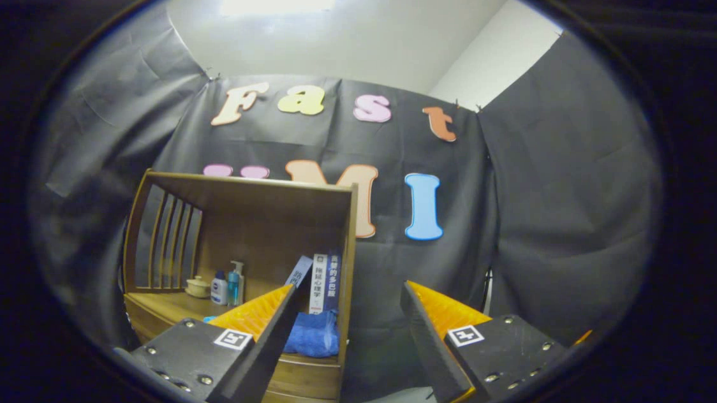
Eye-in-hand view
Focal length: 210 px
Which one is more distant from the lens: pixel 457,273 or the small lidded pot at pixel 198,286?
pixel 457,273
Please verify whether the lens is less than 0.1m from the folded blue cloth at pixel 313,335. Return a boolean.
False
What's the range from the camera to pixel 506,193? (in metres) Digits only.
0.828
